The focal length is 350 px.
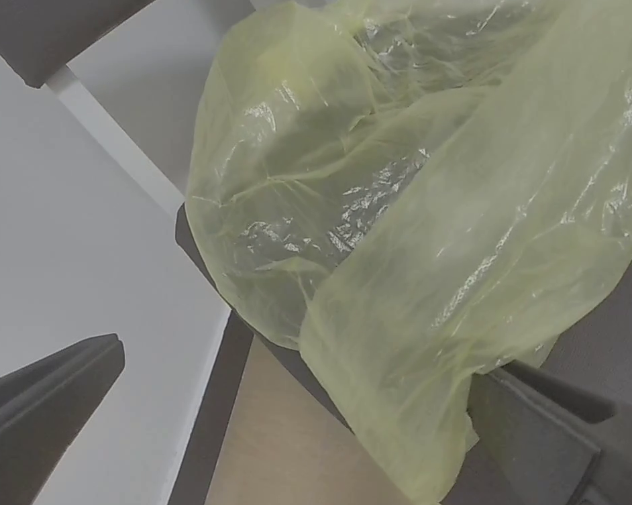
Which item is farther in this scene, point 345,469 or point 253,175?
point 345,469

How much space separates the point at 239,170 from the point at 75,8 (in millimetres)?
208

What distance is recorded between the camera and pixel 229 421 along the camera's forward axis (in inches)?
25.85

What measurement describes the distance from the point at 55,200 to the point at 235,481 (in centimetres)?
55.5

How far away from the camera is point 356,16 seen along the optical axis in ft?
0.839

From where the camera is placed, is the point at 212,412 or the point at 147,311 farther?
the point at 212,412

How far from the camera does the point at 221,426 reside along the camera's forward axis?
63.2 centimetres

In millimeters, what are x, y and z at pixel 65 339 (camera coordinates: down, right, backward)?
(131, -322, -395)

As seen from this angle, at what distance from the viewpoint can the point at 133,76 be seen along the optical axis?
1.560 ft

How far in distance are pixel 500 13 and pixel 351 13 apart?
13.2cm

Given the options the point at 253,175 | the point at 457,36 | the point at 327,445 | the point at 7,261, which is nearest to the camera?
the point at 253,175

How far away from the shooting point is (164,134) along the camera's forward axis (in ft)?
1.798

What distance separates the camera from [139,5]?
0.224 metres

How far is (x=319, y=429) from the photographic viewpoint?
585mm

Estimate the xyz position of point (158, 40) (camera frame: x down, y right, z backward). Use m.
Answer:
(-0.369, -0.282, -0.501)

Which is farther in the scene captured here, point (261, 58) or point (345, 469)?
point (345, 469)

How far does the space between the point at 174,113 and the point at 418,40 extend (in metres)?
0.469

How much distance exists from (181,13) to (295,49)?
53.9 cm

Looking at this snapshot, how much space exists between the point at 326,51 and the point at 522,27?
0.183 meters

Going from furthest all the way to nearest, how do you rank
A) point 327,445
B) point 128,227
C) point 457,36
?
1. point 327,445
2. point 128,227
3. point 457,36

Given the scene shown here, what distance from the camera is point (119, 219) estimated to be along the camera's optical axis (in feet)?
1.560

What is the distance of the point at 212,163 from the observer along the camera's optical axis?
6.83 inches

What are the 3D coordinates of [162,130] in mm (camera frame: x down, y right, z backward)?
(-206, -269, -542)
